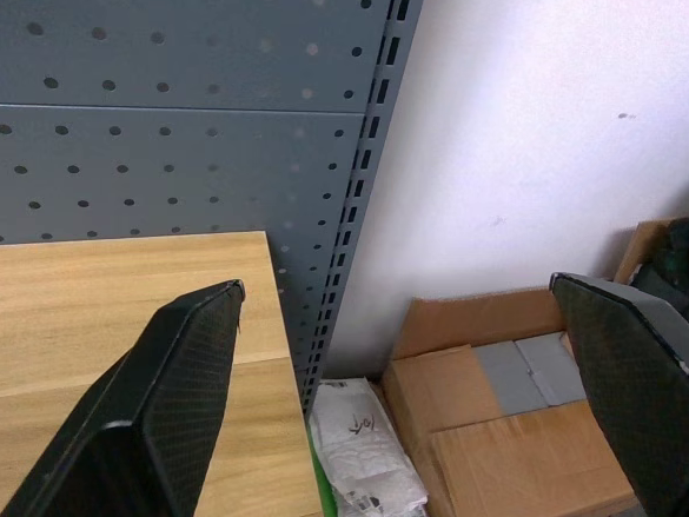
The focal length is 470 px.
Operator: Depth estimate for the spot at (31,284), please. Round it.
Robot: 27 centimetres
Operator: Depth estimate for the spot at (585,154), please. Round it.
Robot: 58 centimetres
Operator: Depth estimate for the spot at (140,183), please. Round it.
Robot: 28 centimetres
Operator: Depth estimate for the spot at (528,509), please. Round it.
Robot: 65 centimetres
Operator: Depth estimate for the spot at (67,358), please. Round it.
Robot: 24 centimetres
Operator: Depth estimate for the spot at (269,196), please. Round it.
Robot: 32 centimetres
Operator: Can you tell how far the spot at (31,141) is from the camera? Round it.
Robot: 24 centimetres
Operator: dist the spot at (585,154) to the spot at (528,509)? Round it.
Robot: 50 centimetres
